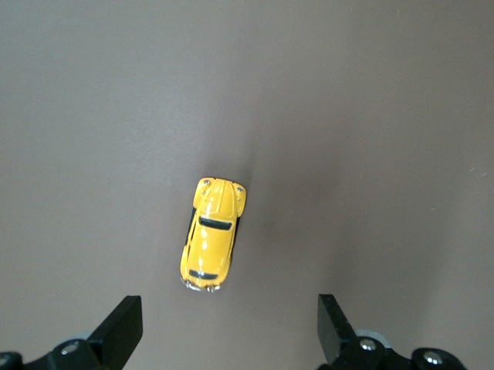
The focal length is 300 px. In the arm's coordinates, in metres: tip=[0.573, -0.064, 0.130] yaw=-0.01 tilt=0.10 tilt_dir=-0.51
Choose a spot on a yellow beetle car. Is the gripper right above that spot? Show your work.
Yellow beetle car: at (201, 253)
Spot straight below the gripper: (227, 246)
Error right in the image ~ -0.022 m
Error up in the image ~ -0.004 m
Image right, in the arm's axes = (cos(yaw), sin(yaw)) = (cos(-0.01), sin(-0.01)) = (1.000, -0.010)
Image up, in the arm's axes = (-sin(yaw), cos(yaw)) = (0.010, 1.000)
Move = error right * image right + error up * image up = -0.022 * (1.000, -0.010) + (-0.004) * (0.010, 1.000) = (-0.022, -0.004) m
Target = tip + move = (0.573, -0.064) + (-0.022, -0.004) = (0.551, -0.068) m
Length of the move = sqrt((-0.022)**2 + (-0.004)**2) = 0.022 m
Lined up (within 0.02 m)? 0.022 >= 0.02, so no
